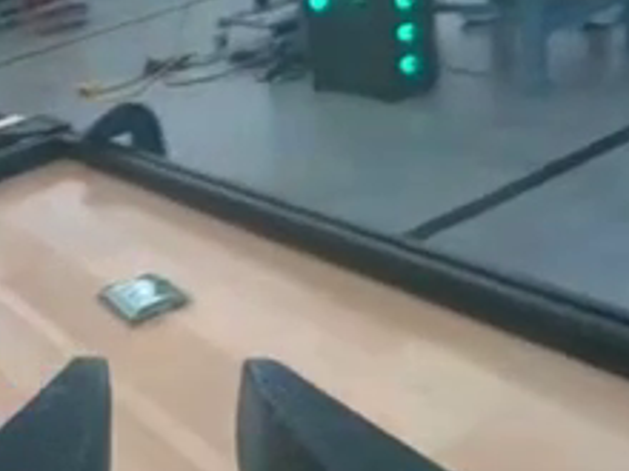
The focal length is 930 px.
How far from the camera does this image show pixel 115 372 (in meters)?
0.458

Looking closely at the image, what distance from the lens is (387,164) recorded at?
2.995 m

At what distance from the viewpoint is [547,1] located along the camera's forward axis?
12.119 ft

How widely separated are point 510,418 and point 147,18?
4125 mm

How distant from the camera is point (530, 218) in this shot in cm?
260.0

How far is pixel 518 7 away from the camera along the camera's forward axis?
3.659 meters

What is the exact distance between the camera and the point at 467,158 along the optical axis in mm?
2976

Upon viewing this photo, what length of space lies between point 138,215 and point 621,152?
8.185 feet

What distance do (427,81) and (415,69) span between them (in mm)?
90

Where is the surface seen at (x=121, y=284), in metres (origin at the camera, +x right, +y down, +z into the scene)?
(-0.117, 0.029, 0.549)

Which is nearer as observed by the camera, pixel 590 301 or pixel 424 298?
pixel 590 301

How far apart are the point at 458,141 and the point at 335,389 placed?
2744 mm

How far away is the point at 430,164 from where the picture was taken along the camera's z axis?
2.958 metres

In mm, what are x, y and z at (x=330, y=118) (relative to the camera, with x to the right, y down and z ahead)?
(35, -423, 3463)

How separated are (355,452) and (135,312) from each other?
441 millimetres

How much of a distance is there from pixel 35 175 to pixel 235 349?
14.84 inches

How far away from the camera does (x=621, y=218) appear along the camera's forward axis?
2542 millimetres

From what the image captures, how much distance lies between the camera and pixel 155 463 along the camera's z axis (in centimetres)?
38.6

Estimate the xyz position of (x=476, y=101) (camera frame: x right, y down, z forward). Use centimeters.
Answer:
(52.9, -46.6, 345.9)
